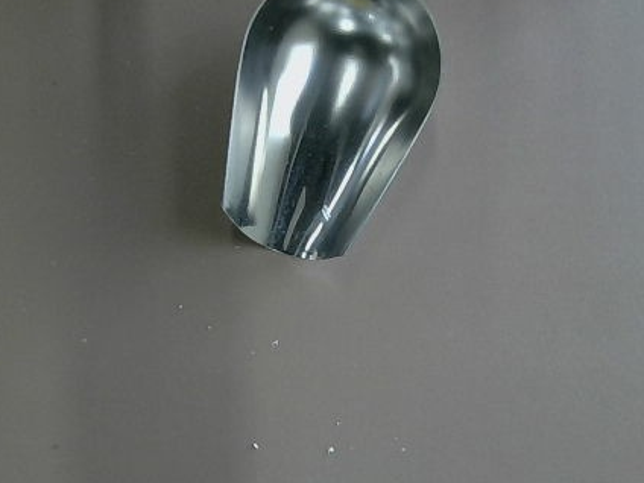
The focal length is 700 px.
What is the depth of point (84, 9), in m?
0.38
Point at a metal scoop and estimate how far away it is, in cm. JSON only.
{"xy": [340, 52], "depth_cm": 34.1}
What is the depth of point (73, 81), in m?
0.38
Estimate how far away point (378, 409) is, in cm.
37.1
